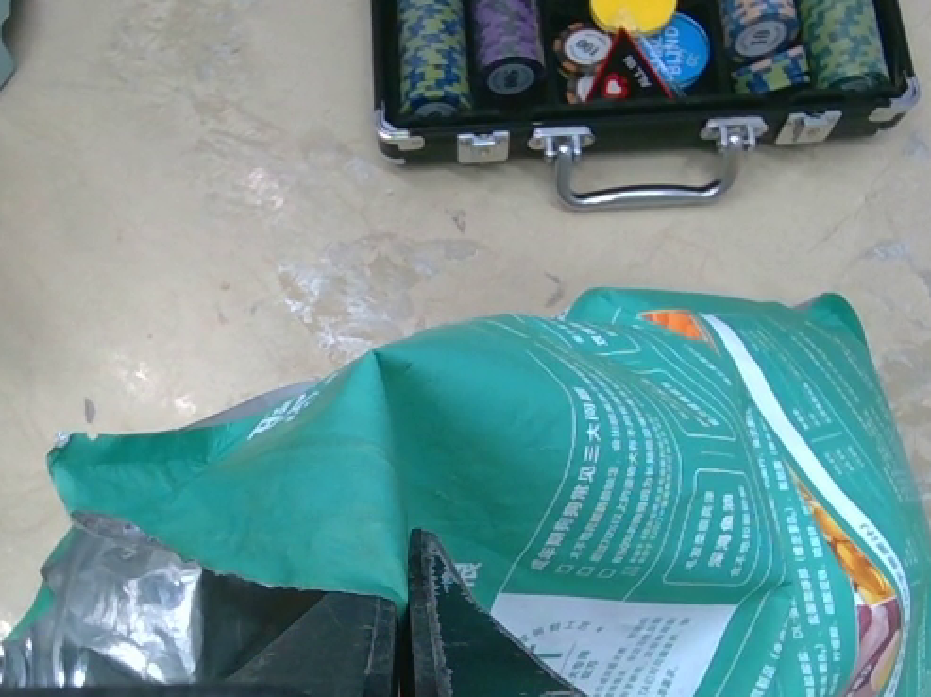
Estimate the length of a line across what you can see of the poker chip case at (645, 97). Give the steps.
True size ≈ 29.9 cm
Edges: (374, 97), (918, 97)
Size in pixels = 918 − 374 = 544 px
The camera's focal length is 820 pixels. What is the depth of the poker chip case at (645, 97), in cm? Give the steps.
Distance = focal length × true size ÷ size in pixels = 820 × 29.9 ÷ 544 = 45.1 cm
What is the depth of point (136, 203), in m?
0.49
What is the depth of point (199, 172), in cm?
49.5
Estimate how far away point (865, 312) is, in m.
0.46
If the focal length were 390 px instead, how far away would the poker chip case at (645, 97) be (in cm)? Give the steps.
Distance = focal length × true size ÷ size in pixels = 390 × 29.9 ÷ 544 = 21.4 cm
